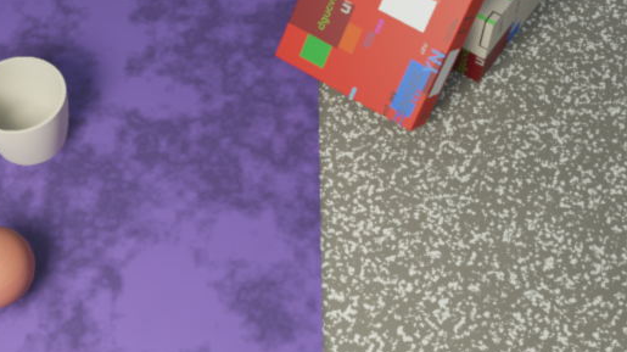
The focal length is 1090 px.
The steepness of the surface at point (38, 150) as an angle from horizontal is 81°.
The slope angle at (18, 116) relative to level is 1°.
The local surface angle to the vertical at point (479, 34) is 0°.
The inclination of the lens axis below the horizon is 58°.
